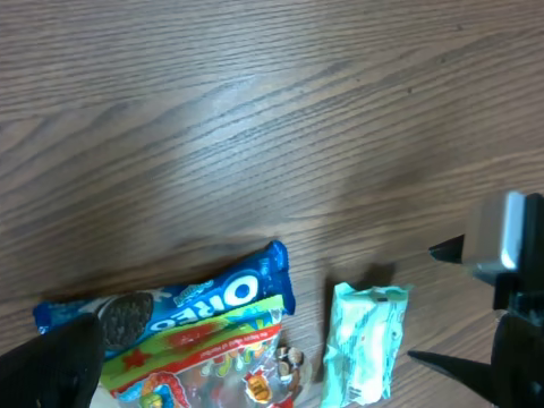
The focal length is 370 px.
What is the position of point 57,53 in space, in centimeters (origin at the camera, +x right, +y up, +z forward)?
(-15.3, 10.7, 26.9)

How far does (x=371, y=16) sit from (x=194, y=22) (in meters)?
0.152

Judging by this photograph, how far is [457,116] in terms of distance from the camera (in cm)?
35.0

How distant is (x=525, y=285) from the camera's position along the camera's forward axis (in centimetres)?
15.9

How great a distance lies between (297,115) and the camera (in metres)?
0.314

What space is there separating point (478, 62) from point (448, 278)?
0.218 meters

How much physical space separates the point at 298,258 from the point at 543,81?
1.047ft

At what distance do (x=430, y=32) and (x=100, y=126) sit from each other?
0.297m

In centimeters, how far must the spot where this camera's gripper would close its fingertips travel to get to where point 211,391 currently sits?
18.8

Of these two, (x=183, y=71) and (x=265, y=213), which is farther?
(x=265, y=213)

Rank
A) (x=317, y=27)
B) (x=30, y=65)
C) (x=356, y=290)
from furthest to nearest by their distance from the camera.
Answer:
(x=356, y=290)
(x=317, y=27)
(x=30, y=65)

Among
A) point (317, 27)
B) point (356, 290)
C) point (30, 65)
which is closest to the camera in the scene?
point (30, 65)

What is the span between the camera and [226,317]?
279mm

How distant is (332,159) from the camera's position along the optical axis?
32.7 centimetres

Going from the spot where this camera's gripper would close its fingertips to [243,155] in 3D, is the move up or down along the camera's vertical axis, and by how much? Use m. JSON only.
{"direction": "up", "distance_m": 0.074}

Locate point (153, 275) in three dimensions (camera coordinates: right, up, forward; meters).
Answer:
(-0.096, -0.059, 0.305)

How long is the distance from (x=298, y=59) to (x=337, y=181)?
0.110 m

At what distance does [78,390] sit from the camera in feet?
0.286

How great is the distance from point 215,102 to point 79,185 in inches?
4.76

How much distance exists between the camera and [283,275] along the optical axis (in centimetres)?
30.7

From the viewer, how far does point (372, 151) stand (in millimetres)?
335

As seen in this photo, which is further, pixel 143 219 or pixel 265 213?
pixel 265 213

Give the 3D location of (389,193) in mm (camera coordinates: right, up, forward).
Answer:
(111, 10, 344)

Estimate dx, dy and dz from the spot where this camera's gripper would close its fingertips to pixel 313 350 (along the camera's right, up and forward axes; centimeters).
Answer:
(3.5, -10.6, 25.2)

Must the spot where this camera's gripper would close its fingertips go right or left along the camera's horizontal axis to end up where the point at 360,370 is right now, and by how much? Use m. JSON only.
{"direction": "right", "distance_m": 0.074}

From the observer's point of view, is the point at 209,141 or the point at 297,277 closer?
the point at 209,141

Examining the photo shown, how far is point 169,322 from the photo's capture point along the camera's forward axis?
0.272 m
